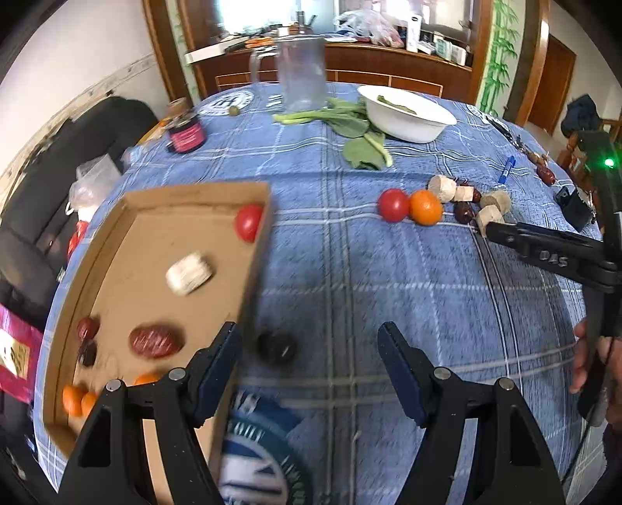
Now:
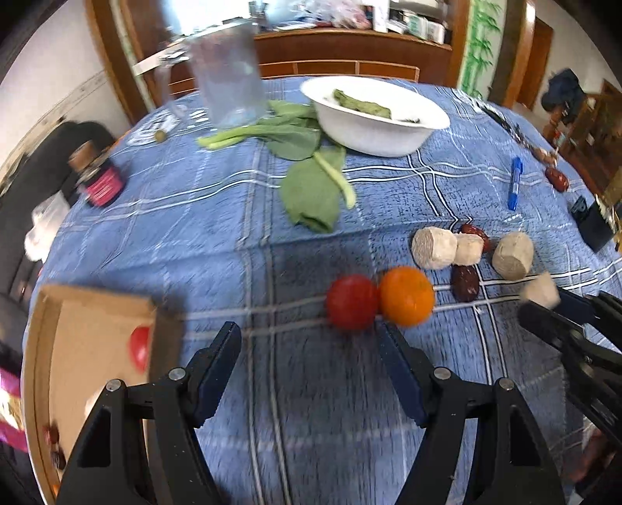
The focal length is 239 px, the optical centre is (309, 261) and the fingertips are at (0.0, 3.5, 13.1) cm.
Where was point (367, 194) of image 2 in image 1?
[399, 161]
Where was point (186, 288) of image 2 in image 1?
[278, 197]
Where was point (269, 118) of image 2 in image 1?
[330, 109]
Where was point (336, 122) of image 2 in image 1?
[380, 115]
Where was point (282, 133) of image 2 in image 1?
[341, 118]
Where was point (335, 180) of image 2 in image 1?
[379, 150]
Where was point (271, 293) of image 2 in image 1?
[341, 201]
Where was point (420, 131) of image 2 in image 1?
[438, 125]
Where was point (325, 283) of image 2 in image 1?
[376, 197]
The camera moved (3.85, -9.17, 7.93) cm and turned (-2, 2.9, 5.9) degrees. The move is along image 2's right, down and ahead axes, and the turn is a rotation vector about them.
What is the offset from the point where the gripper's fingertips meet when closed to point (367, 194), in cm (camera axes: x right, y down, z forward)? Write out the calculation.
Same point in image 1: (399, 161)
Lens distortion: too large to triangulate
Depth by eye ~ 19.2 cm
Right of the camera ~ 4.9 cm
Down from the camera ~ -5.7 cm
From the fingertips = (right, down, depth) - fingertips = (4.9, -5.7, 19.2) - (0.0, 3.5, 13.1) = (4.9, -9.2, 6.1) cm
Is that point where the fingertips would close? no
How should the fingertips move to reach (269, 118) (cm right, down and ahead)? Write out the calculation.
Same point in image 1: (330, 109)
Lens distortion: too large to triangulate
Depth by eye ~ 24.5 cm
Right of the camera ~ -4.8 cm
Down from the camera ~ -17.0 cm
From the fingertips = (right, down, depth) - fingertips = (-4.8, -17.0, 24.5) - (0.0, 3.5, 13.1) = (-4.8, -20.5, 11.4) cm
Is that point where the fingertips would close? no
